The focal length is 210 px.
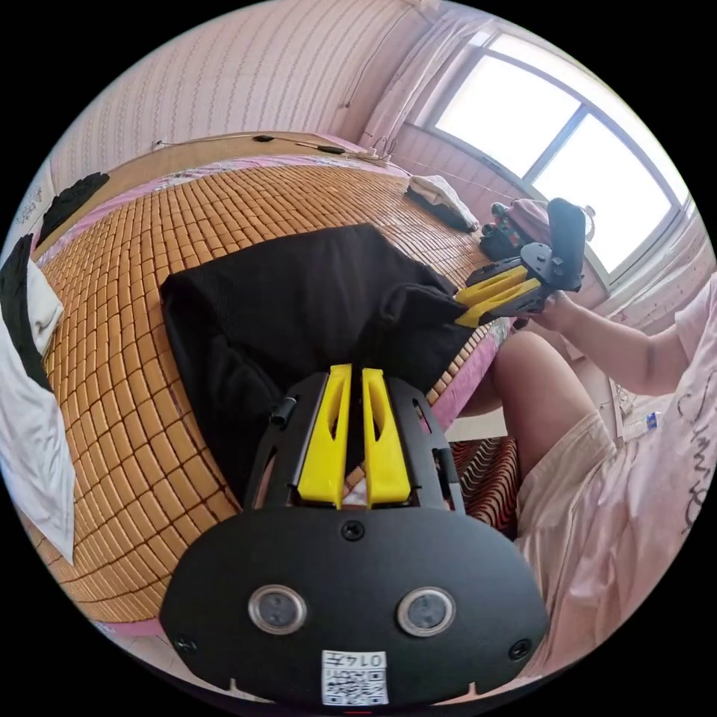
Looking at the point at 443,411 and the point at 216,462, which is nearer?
the point at 216,462

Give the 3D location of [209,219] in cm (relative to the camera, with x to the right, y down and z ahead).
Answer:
(-33.4, -31.8, 31.8)

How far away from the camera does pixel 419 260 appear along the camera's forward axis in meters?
0.482

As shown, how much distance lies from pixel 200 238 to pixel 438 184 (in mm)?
936

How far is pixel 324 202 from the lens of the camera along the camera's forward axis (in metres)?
0.482

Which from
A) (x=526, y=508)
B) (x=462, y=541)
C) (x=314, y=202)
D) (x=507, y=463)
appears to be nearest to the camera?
(x=462, y=541)

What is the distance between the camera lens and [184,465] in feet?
0.521

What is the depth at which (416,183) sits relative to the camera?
676mm

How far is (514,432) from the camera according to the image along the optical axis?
37.4 cm

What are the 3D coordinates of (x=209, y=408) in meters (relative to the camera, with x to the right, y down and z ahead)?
(-0.164, 0.047, 0.188)

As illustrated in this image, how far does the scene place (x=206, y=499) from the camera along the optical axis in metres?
0.154

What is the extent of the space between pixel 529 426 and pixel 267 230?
0.668 metres

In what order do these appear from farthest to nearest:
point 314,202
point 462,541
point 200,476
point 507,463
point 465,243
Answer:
point 465,243
point 314,202
point 507,463
point 200,476
point 462,541

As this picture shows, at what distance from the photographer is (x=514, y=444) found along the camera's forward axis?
35.5cm

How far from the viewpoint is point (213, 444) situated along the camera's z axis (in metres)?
0.177

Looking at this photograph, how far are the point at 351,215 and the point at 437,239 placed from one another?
0.990 feet

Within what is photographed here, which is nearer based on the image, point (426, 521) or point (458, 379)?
point (426, 521)

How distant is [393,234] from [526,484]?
25.71 inches

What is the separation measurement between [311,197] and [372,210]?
18.9 cm

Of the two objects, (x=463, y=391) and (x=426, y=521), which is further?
(x=463, y=391)

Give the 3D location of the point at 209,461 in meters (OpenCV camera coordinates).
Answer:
(-0.160, 0.101, 0.172)

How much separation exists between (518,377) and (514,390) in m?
0.031

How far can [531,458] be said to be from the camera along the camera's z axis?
0.308 meters
